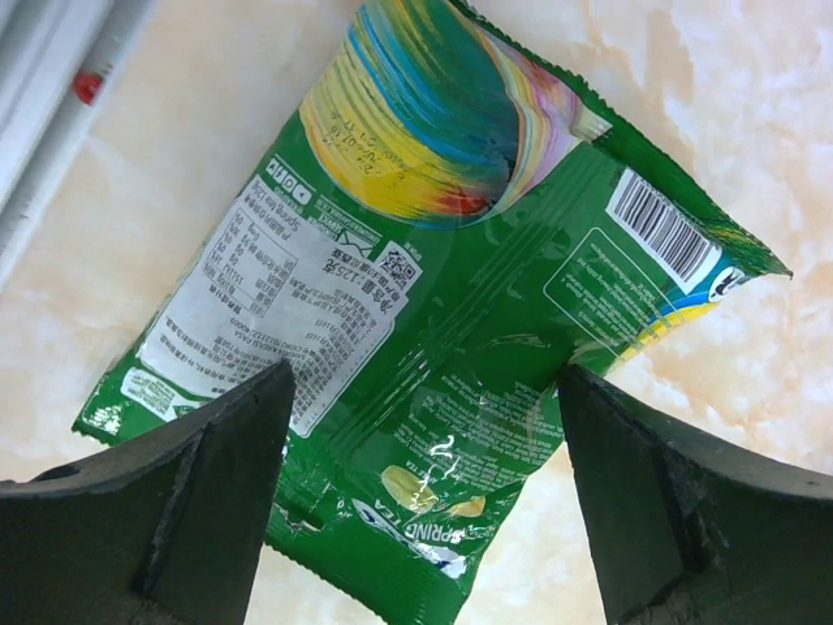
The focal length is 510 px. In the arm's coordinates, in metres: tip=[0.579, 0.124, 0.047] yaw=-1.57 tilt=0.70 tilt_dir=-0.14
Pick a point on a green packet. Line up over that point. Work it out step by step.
Green packet: pixel (456, 228)
Spot straight below the gripper: (426, 378)
Error right in the image ≈ 0.006 m
Error up in the image ≈ 0.043 m
Image right, in the arm's axes = (cos(yaw), sin(yaw)) = (cos(-1.57), sin(-1.57)) = (0.001, -1.000)
Image up, in the arm's axes = (-sin(yaw), cos(yaw)) = (1.000, 0.001)
Move = error right × image right + error up × image up = 0.006 × (0.001, -1.000) + 0.043 × (1.000, 0.001) = (0.043, -0.006) m
Goal = tip + move = (0.579, 0.124) + (0.043, -0.006) = (0.622, 0.118) m
Length of the move = √(0.043² + (-0.006)²) = 0.043 m
Lined up already (within 0.02 m)? 0.043 ≥ 0.02, so no
